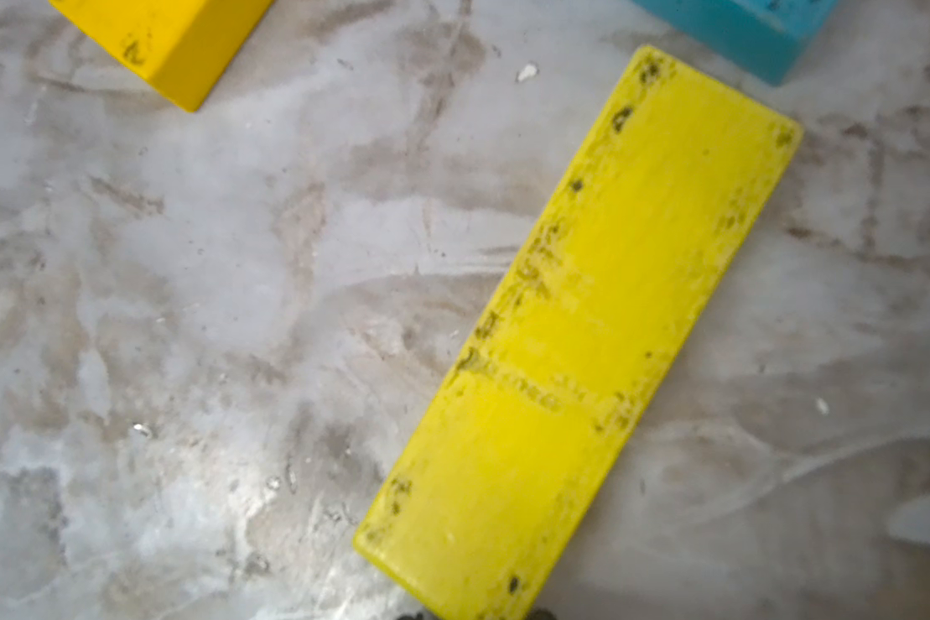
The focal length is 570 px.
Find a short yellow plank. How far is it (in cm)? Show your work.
Pixel: (601, 295)
Endpoints: (423, 603), (723, 85)
Apparent size = √((723 − 423)² + (603 − 85)²) = 599 px
Real size ≈ 8.9 cm
Depth = focal length × real size / apparent size = 570 × 8.9 / 599 = 8.5 cm
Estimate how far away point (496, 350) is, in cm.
9.0
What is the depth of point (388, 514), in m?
0.091
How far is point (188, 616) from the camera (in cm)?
10.7
